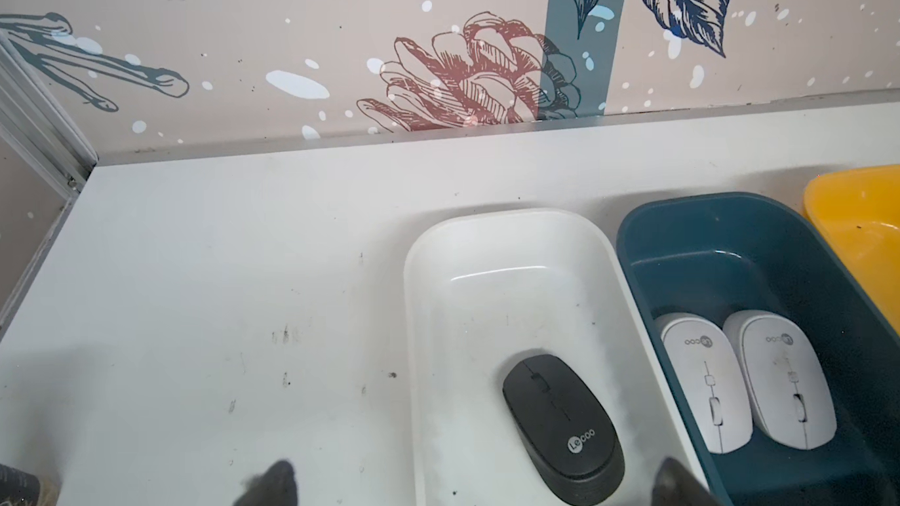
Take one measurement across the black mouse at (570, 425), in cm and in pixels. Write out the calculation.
Real span: about 5.9 cm
Edges: (527, 449), (603, 408)
Span in pixels = sqrt((603 - 527)^2 + (449 - 408)^2) = 86 px
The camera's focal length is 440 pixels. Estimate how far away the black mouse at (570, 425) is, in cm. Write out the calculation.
Depth = focal length * real span / span in pixels = 440 * 5.9 / 86 = 30.2 cm
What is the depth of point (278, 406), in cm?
33.6
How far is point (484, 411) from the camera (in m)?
0.33
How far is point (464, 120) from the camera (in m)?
0.56
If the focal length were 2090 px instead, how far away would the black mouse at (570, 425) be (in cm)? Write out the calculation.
Depth = focal length * real span / span in pixels = 2090 * 5.9 / 86 = 143.4 cm
